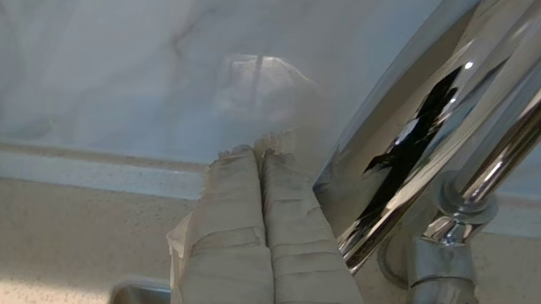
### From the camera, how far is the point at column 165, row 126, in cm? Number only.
37.1

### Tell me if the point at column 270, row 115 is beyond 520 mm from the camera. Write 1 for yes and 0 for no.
0

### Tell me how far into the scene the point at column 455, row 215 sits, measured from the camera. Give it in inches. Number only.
12.5

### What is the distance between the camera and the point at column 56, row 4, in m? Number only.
0.283

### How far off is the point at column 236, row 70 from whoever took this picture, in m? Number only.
0.324

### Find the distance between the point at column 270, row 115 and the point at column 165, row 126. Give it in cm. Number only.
9.0

